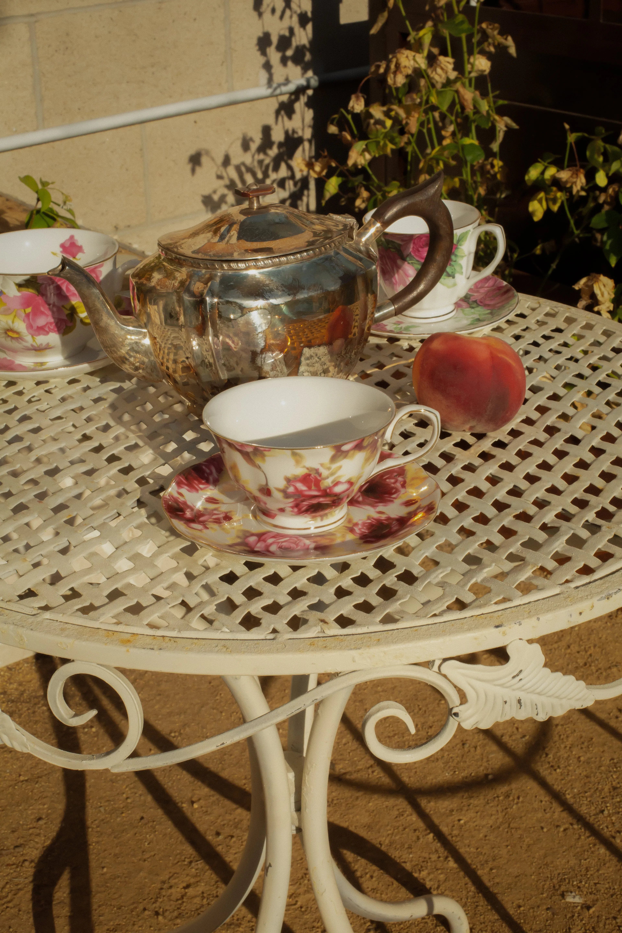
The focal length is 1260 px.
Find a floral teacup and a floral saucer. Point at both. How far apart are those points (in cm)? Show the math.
Floral teacup: pixel (308, 445), depth: about 68.5 cm
Floral saucer: pixel (248, 538), depth: about 66.7 cm
Offset in the image plane: about 5.9 cm
Depth offset = 68.5 - 66.7 = 1.8 cm
Straight-line distance = sqrt(offset in the image plane^2 + depth offset^2) = sqrt(5.9^2 + 1.8^2) = 6.2 cm
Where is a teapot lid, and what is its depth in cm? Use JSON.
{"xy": [253, 231], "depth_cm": 74.1}
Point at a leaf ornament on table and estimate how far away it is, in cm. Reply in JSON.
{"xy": [514, 689], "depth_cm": 64.5}
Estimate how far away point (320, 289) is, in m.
0.738
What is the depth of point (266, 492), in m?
0.658
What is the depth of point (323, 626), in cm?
62.4
